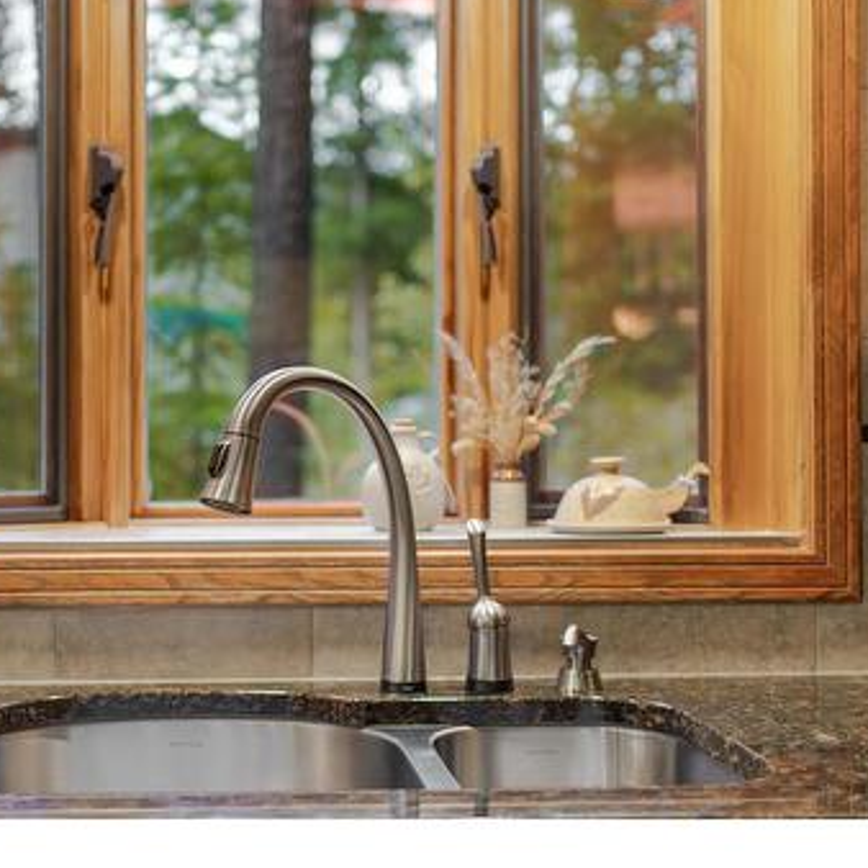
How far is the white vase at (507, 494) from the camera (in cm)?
207.8
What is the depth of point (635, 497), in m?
1.998
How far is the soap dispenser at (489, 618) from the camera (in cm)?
177.3
